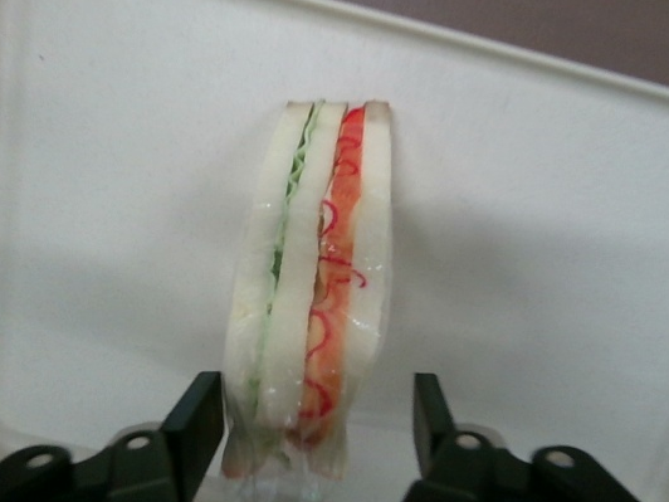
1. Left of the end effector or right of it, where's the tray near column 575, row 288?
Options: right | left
right
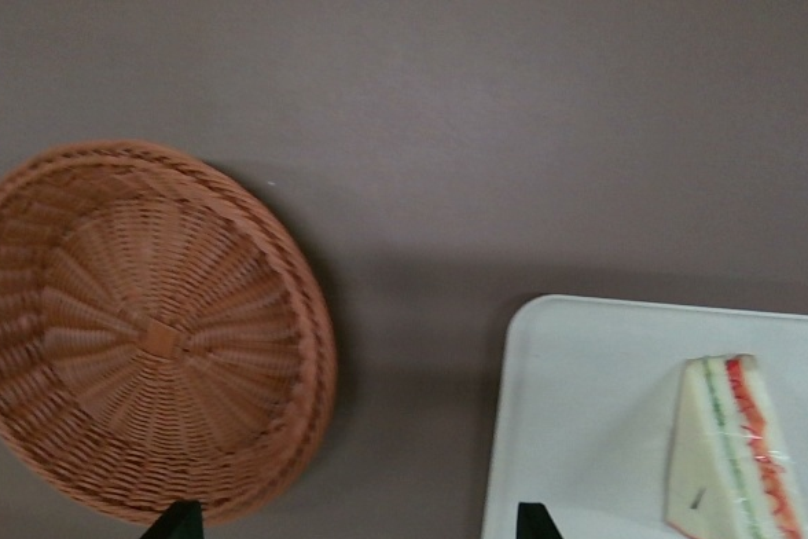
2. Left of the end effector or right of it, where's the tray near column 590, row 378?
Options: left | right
right
